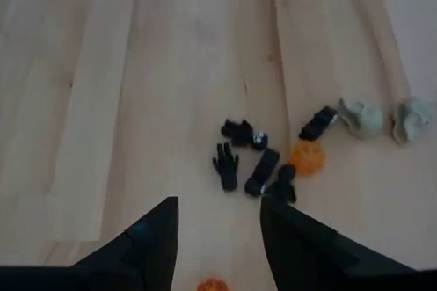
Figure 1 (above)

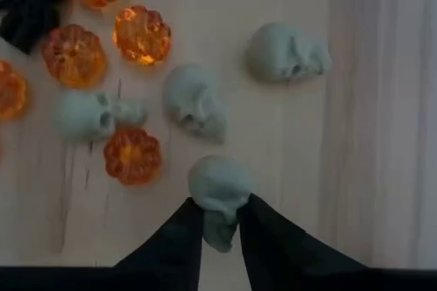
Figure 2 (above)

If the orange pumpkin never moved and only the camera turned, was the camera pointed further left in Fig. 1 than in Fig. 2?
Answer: yes
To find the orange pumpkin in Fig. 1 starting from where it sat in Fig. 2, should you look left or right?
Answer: right
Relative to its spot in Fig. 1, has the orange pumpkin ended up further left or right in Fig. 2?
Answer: left
